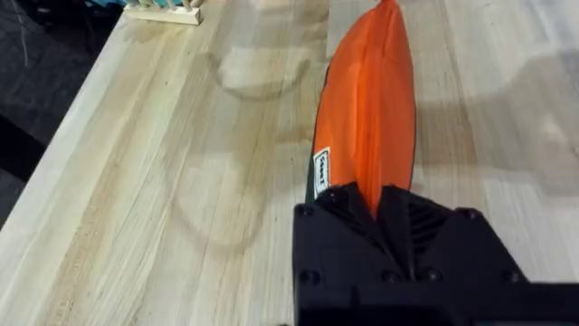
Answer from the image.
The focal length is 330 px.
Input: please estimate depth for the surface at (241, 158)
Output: approx. 32.6cm
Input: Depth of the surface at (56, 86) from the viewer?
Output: approx. 182.1cm
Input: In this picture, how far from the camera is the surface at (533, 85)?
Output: approx. 31.2cm
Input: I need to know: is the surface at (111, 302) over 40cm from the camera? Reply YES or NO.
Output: NO
